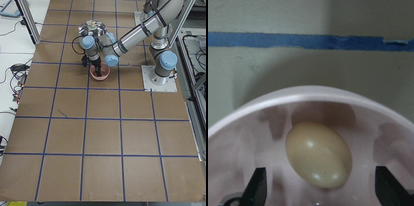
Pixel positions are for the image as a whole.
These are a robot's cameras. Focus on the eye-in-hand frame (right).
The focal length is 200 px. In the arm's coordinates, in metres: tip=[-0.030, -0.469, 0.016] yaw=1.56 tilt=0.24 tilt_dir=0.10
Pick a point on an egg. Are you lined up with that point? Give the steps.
Egg: at (319, 154)
Where the gripper would land: (319, 174)
Offset right in the picture ≈ -0.001 m
Offset up in the picture ≈ 0.028 m
Picture right, in the arm's axes = (cos(yaw), sin(yaw)) = (cos(1.56), sin(1.56)) = (0.011, 1.000)
Picture up, in the arm's axes = (-sin(yaw), cos(yaw)) = (-1.000, 0.011)
Move = offset right × picture right + offset up × picture up = -0.001 × (0.011, 1.000) + 0.028 × (-1.000, 0.011) = (-0.028, -0.001) m
Goal = tip + move = (-0.030, -0.469) + (-0.028, -0.001) = (-0.058, -0.470) m
Length of the move = √((-0.028)² + (-0.001)²) = 0.028 m
Lined up (within 0.02 m)? 0.028 ≥ 0.02, so no
